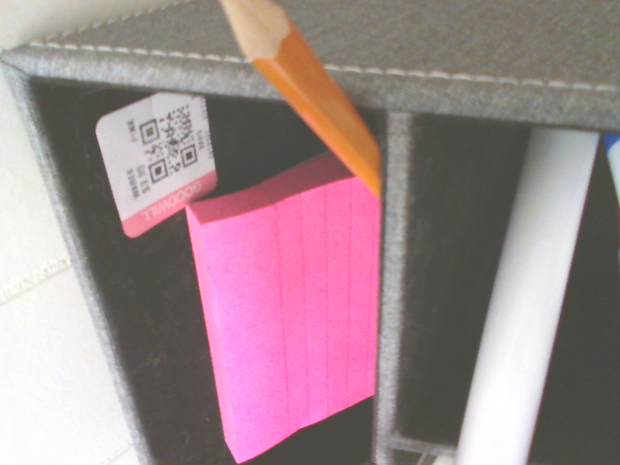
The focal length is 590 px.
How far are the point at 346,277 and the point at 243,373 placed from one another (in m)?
0.046

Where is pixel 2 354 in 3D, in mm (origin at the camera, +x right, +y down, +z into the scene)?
(-80, 32, 156)

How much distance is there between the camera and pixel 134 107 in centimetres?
13.8

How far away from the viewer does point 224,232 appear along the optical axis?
15.9 cm

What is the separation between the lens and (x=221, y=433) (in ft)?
0.713

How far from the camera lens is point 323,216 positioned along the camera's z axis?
0.569 feet

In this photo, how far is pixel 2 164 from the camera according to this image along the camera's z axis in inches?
5.34

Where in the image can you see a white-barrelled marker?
(529, 300)

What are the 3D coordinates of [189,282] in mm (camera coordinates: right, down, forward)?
(-36, 15, 175)

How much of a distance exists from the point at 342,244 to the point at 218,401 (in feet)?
0.244

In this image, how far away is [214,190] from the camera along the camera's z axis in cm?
16.8

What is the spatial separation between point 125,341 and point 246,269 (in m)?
0.038

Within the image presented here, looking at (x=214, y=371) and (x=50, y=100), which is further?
(x=214, y=371)

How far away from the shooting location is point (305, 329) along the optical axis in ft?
0.636

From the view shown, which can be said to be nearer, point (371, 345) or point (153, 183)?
point (153, 183)

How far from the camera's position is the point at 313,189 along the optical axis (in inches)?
6.56

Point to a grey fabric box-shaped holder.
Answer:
(466,57)

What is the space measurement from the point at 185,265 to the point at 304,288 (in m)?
0.038
